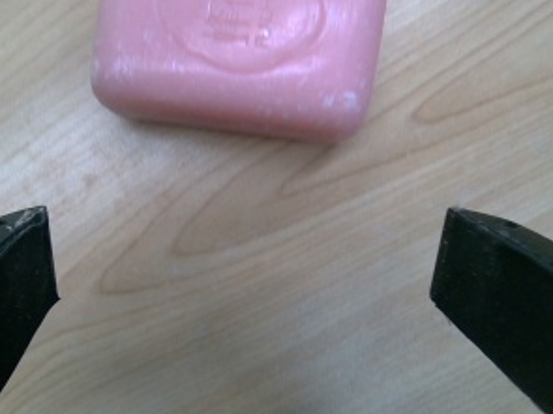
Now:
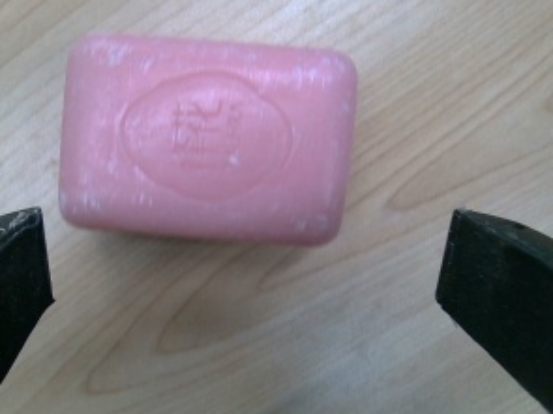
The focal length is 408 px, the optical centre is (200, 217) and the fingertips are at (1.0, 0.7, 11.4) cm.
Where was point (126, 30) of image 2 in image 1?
out of view
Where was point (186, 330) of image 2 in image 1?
[203, 233]
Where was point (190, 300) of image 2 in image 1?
[209, 202]
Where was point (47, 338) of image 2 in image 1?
[64, 233]
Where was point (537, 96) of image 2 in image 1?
out of view
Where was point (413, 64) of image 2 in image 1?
out of view
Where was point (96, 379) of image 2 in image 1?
[110, 278]
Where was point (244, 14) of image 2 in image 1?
out of view
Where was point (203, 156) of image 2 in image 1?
[236, 28]
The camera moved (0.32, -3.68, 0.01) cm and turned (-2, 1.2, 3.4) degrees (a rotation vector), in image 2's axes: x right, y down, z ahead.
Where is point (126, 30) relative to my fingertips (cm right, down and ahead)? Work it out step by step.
Match in image 1: out of view, so can't triangulate
Estimated depth ≈ 12.9 cm
Right of the camera = (x - centre x) * depth / focal length = (126 - 200) * 12.9 / 408 = -2.3 cm
Down from the camera = (y - centre y) * depth / focal length = (30 - 217) * 12.9 / 408 = -5.9 cm
From the fingertips = (right, down, depth) - fingertips = (-2.3, -5.9, 12.9) - (1.0, 0.7, 11.4) = (-3.3, -6.6, 1.5) cm
Is that point where the fingertips would close? no
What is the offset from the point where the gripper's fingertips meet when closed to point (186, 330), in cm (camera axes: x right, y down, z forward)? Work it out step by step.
Match in image 1: (203, 233)
Lens distortion: small
Corrected for the turn = (203, 233) rotated by (2, -1.2, -3.4) degrees = (195, 219)
Shift in y = 219 - 330 = -111 px
Pixels from centre = 219 - 217 = 2 px
Depth = (focal length * move down - pixels from centre * move ahead) / shift = (408 * (-3.68) - 2 * 0.01) / (-111) = (-1501.44 - 0.02) / (-111) = -1501.46 / (-111) = 13.5 cm
Right of the camera = (x - centre x) * depth / focal length = (186 - 200) * 13.5 / 408 = -0.5 cm
Down from the camera = (y - centre y) * depth / focal length = (330 - 217) * 13.5 / 408 = 3.7 cm
From the fingertips = (right, down, depth) - fingertips = (-0.5, 3.7, 13.5) - (1.0, 0.7, 11.4) = (-1.5, 3.0, 2.1) cm
Is that point where the fingertips would close? no
